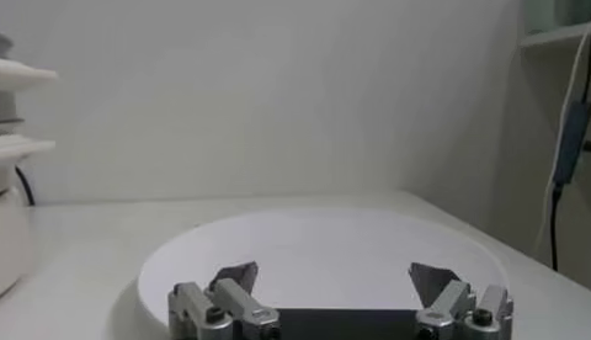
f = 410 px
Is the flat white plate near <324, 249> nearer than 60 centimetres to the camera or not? Yes
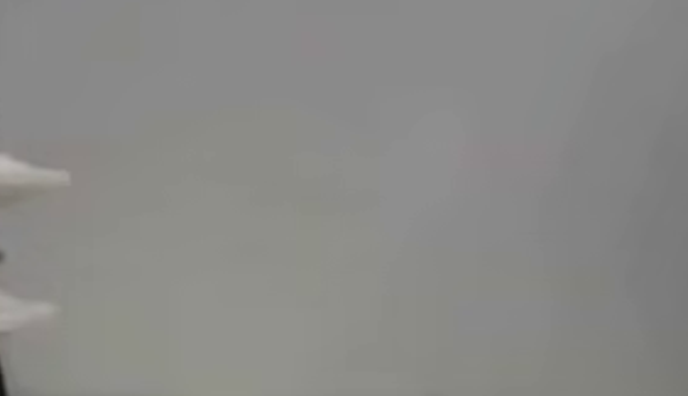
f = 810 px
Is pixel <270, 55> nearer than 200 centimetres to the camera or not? Yes
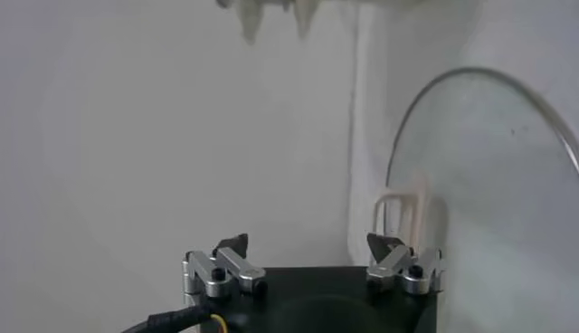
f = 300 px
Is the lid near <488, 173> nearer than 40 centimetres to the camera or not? Yes
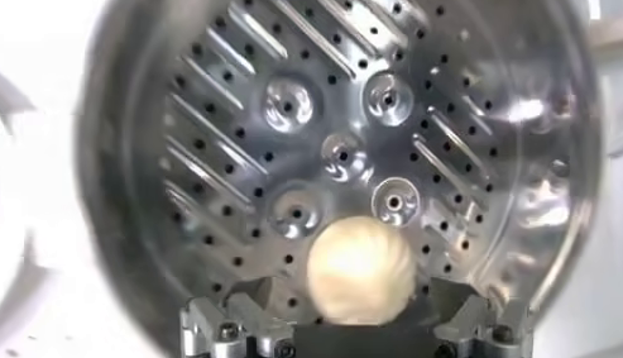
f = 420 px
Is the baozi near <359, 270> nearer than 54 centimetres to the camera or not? Yes
